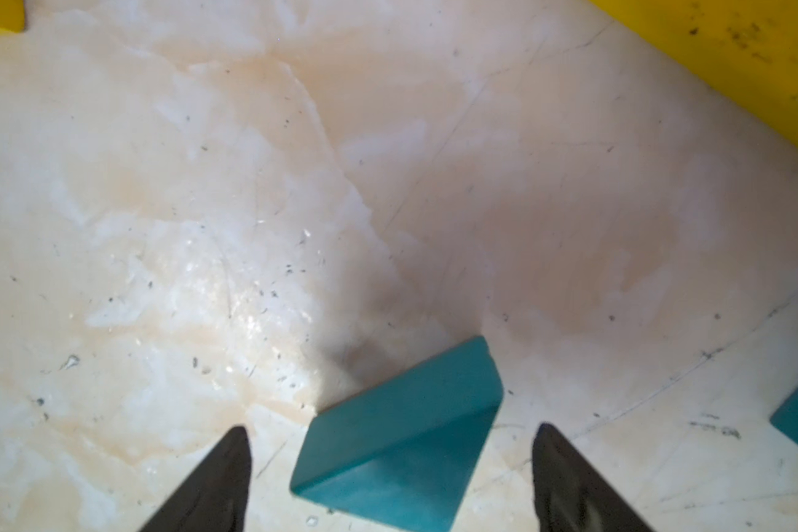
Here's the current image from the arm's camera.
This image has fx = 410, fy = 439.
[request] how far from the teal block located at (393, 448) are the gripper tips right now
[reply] 1.0 cm
